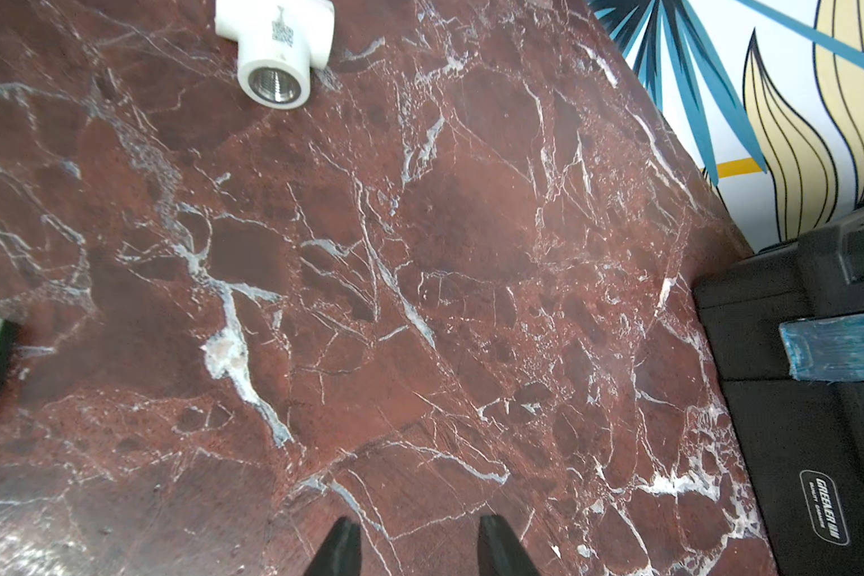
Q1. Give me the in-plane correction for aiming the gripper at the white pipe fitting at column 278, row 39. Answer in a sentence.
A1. That's 2.9 in left and 4.7 in up.

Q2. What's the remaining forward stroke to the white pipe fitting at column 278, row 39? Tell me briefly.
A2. Looks like 7.0 in.

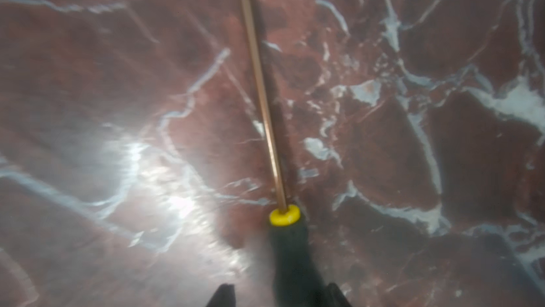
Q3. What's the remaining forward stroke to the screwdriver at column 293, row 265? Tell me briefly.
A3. Looks like 0.8 in.

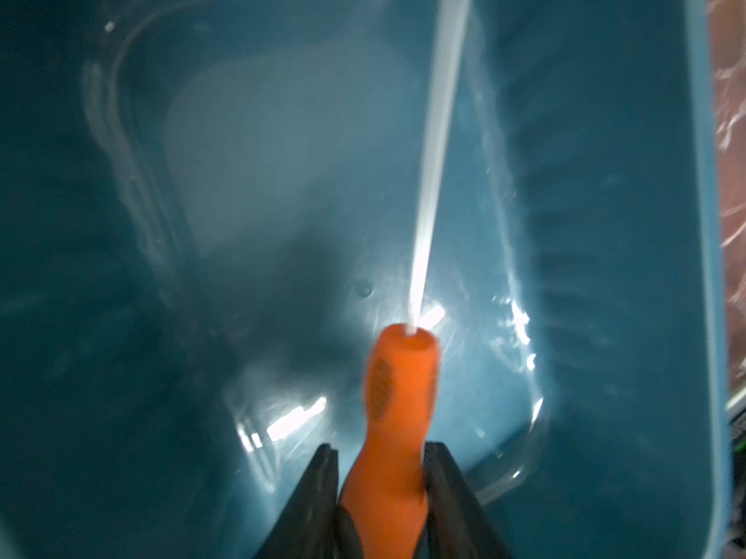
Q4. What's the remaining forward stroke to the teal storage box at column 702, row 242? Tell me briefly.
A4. Looks like 0.5 in.

